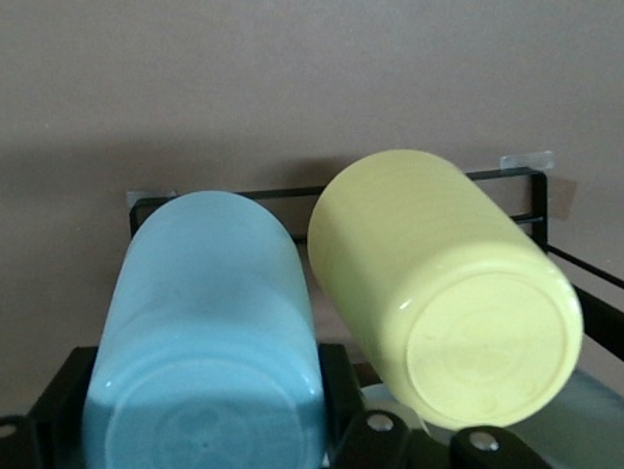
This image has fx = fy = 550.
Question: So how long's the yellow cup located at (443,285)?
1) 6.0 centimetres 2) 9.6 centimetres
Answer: 2

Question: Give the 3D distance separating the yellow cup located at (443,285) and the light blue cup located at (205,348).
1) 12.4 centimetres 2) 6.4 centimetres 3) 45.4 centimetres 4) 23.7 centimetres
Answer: 2

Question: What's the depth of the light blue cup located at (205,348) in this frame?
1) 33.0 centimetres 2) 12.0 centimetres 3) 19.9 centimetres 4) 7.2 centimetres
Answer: 2

